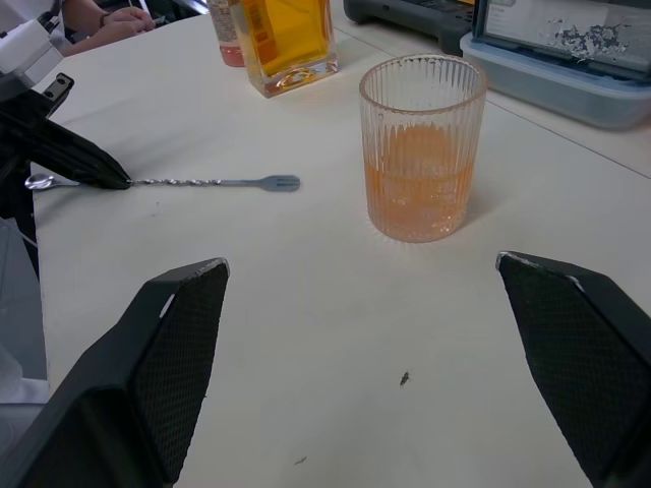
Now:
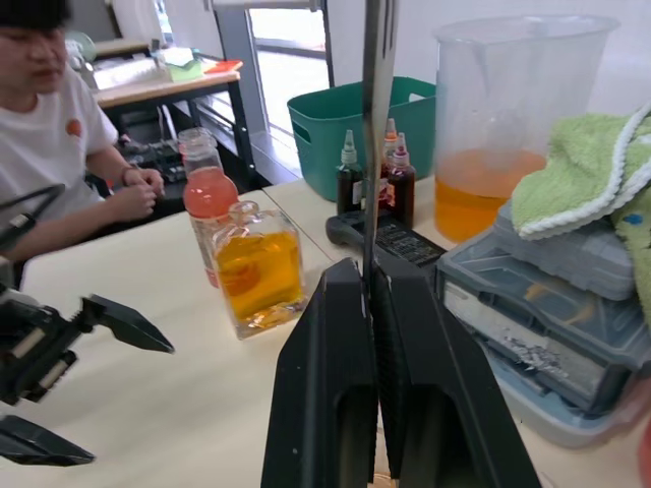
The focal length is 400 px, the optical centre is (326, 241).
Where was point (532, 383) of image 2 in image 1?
[583, 72]
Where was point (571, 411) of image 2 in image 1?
[625, 84]
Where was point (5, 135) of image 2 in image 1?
out of view
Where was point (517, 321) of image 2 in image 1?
[572, 3]
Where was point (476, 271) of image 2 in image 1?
out of view
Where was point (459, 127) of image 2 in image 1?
out of view
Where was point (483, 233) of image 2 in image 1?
out of view
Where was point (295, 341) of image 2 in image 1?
on the gripper
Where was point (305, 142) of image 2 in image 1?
out of view
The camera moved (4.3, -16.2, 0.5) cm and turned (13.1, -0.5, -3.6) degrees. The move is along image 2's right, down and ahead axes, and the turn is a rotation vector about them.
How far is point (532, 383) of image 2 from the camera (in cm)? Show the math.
Match in image 1: (583, 72)
Lens distortion: small
Corrected for the turn = (583, 72) rotated by (-13.1, 0.5, 3.6) degrees = (579, 186)
Parallax in y = 186 − 383 = -197 px
Pixels from centre = 186 − 241 = -55 px
Depth = (focal length × move down − pixels from centre × move ahead) ÷ parallax = (400 × (-16.2) − (-55) × 0.5) ÷ (-197) = (-6480 − (-27.5)) ÷ (-197) = -6452.5 ÷ (-197) = 32.8 cm
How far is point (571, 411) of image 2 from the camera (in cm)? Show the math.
Match in image 1: (625, 84)
Lens distortion: small
Corrected for the turn = (625, 84) rotated by (-13.1, 0.5, 3.6) degrees = (620, 200)
Parallax in y = 200 − 411 = -211 px
Pixels from centre = 200 − 241 = -41 px
Depth = (focal length × move down − pixels from centre × move ahead) ÷ parallax = (400 × (-16.2) − (-41) × 0.5) ÷ (-211) = (-6480 − (-20.5)) ÷ (-211) = -6459.5 ÷ (-211) = 30.6 cm
